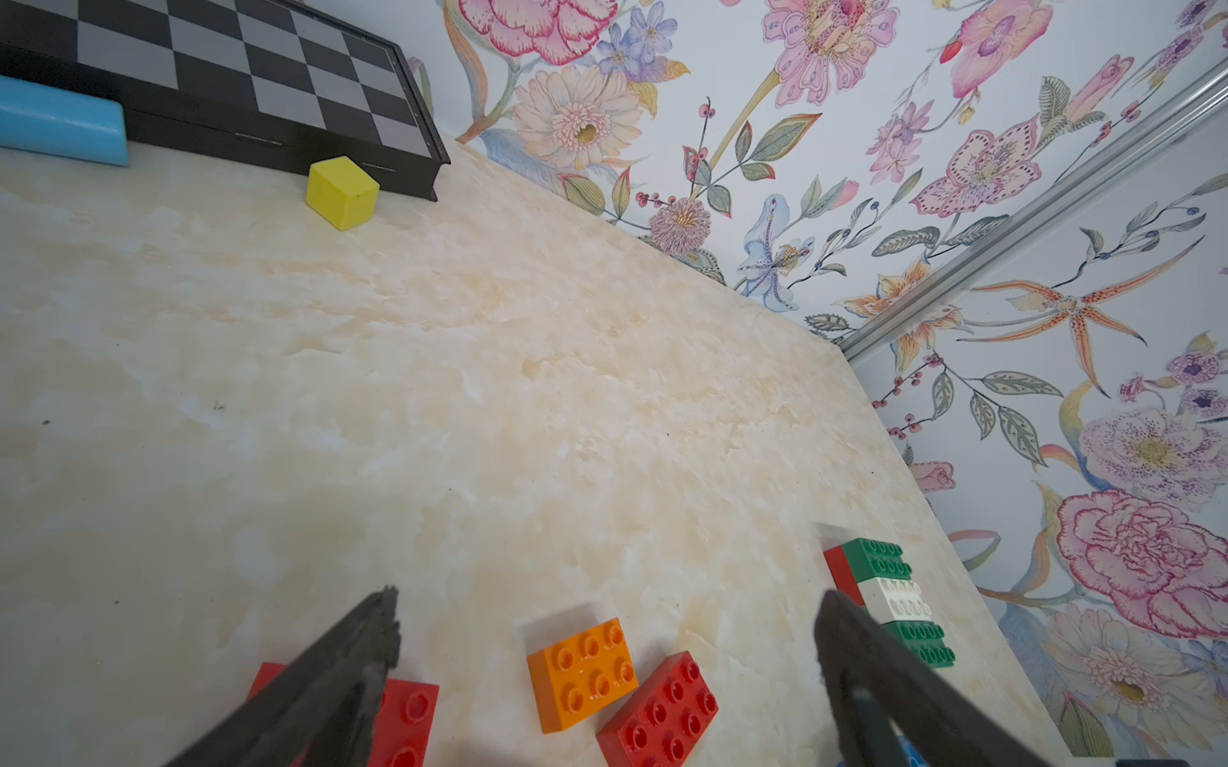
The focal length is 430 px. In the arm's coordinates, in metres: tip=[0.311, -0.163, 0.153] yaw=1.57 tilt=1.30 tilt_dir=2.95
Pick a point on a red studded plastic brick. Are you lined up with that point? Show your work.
Red studded plastic brick: pixel (654, 733)
Going straight down, the gripper lands at: (434, 705)
Gap right in the picture ≈ 0.110 m
Gap up in the picture ≈ -0.001 m
Picture right, in the arm's axes = (cos(yaw), sin(yaw)) = (cos(1.57), sin(1.57)) = (0.001, 1.000)
Picture up, in the arm's axes = (-sin(yaw), cos(yaw)) = (-1.000, 0.001)
Move = gap right * picture right + gap up * picture up = 0.110 * (0.001, 1.000) + (-0.001) * (-1.000, 0.001) = (0.001, 0.110) m
Goal = tip + move = (0.311, -0.163) + (0.001, 0.110) = (0.312, -0.053) m
Length of the move = sqrt(0.001^2 + 0.110^2) = 0.110 m
Lined up (within 0.02 m)? 0.110 >= 0.02, so no
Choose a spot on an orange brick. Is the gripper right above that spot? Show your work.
Orange brick: pixel (582, 672)
Going straight down, the gripper lands at: (434, 705)
Gap right in the picture ≈ 0.067 m
Gap up in the picture ≈ 0.018 m
Picture right, in the arm's axes = (cos(yaw), sin(yaw)) = (cos(1.57), sin(1.57)) = (0.001, 1.000)
Picture up, in the arm's axes = (-sin(yaw), cos(yaw)) = (-1.000, 0.001)
Move = gap right * picture right + gap up * picture up = 0.067 * (0.001, 1.000) + 0.018 * (-1.000, 0.001) = (-0.018, 0.067) m
Goal = tip + move = (0.311, -0.163) + (-0.018, 0.067) = (0.293, -0.096) m
Length of the move = sqrt((-0.018)^2 + 0.067^2) = 0.069 m
Lined up (within 0.02 m)? 0.069 >= 0.02, so no
